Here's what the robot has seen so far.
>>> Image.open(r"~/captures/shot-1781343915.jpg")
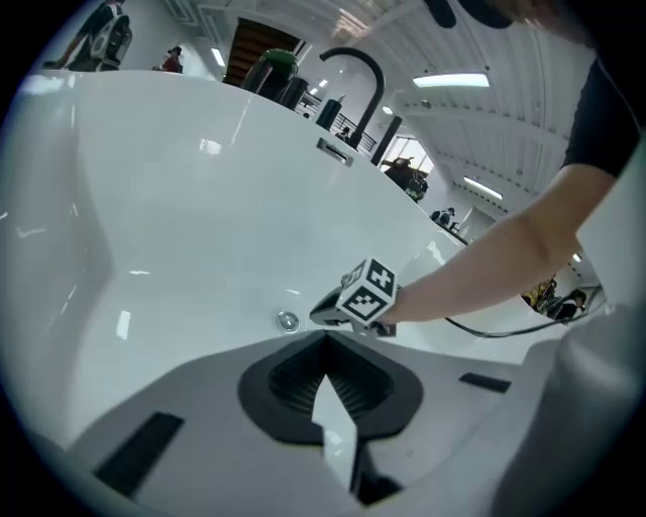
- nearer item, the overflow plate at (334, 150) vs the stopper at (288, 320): the overflow plate
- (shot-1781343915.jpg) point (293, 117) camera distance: 25.7 cm
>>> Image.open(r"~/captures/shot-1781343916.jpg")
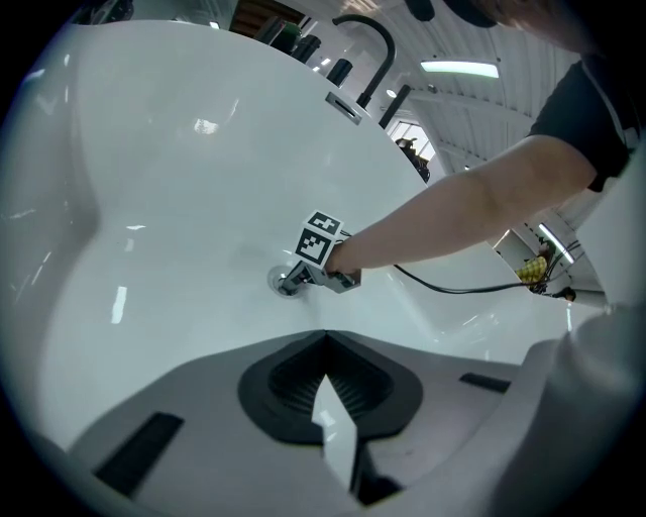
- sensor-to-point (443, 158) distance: 346.2 cm
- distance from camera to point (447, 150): 294.5 cm
